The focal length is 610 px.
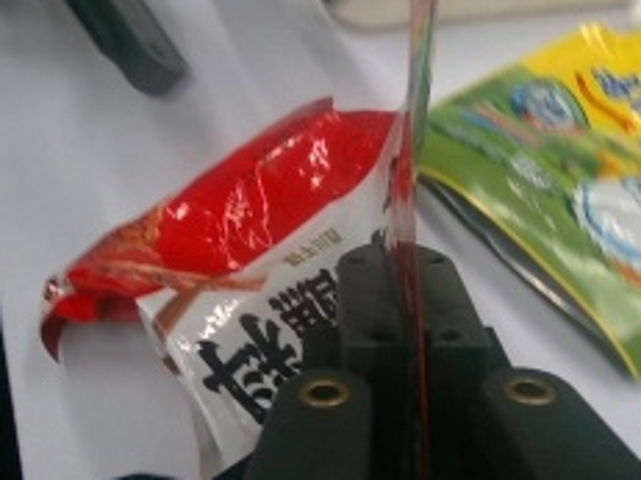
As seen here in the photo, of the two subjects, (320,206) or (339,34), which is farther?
(339,34)

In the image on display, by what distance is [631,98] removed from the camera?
0.288m

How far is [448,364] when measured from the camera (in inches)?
3.09

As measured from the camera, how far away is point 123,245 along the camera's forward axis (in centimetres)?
19.7

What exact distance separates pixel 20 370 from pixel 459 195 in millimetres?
166

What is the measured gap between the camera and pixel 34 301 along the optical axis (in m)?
0.208

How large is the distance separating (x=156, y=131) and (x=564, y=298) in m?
0.177

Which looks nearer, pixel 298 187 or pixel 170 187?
pixel 298 187

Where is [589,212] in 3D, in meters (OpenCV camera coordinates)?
(0.101, -0.010, 0.222)

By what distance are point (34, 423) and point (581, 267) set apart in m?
0.188

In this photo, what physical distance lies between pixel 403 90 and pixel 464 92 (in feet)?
0.115

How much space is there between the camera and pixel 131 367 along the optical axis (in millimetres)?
197

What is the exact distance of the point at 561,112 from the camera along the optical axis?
0.273 meters

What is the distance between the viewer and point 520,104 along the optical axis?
10.55 inches

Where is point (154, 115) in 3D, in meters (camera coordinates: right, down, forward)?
(-0.072, -0.054, 0.265)

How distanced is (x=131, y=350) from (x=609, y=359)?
17.0cm

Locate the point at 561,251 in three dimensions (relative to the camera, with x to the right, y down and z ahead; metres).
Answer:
(0.088, 0.004, 0.215)

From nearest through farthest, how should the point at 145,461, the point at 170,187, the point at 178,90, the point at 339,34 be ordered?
the point at 145,461, the point at 170,187, the point at 178,90, the point at 339,34

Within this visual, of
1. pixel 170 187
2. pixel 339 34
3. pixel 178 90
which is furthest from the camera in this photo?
pixel 339 34

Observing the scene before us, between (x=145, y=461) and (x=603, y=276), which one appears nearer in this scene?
(x=145, y=461)

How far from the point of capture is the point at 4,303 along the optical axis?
206mm

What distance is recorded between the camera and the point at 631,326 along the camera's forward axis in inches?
8.10

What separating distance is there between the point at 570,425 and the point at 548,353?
0.166 meters
